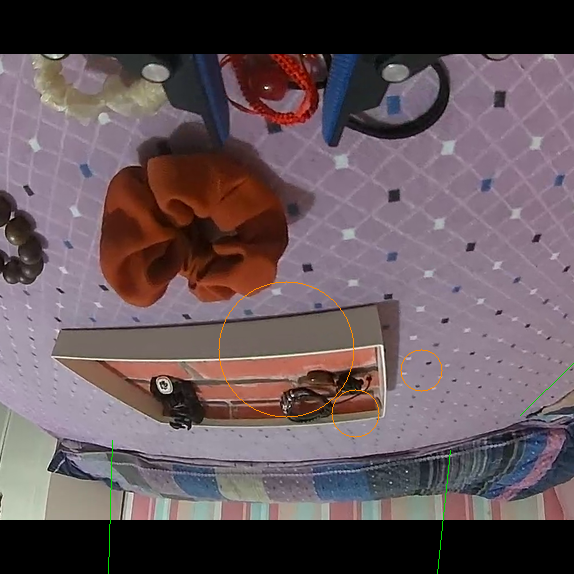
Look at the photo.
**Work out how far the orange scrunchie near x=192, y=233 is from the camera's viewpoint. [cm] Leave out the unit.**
16.4

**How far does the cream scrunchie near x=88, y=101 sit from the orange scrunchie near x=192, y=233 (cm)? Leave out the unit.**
8.0

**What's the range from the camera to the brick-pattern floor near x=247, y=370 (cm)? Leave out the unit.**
37.6

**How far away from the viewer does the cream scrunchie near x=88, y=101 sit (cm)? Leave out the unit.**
10.3

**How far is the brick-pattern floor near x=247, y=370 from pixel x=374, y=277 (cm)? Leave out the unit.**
20.0

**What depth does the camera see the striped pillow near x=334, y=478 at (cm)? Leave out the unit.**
97.5

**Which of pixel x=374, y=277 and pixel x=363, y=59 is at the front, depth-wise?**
pixel x=363, y=59

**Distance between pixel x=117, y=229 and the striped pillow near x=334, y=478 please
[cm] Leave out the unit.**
107.2

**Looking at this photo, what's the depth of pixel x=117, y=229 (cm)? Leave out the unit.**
13.5

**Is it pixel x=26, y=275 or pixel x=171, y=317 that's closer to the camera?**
pixel x=26, y=275

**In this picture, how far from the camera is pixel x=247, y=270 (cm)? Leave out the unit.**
15.5

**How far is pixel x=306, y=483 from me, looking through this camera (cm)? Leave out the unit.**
99.2

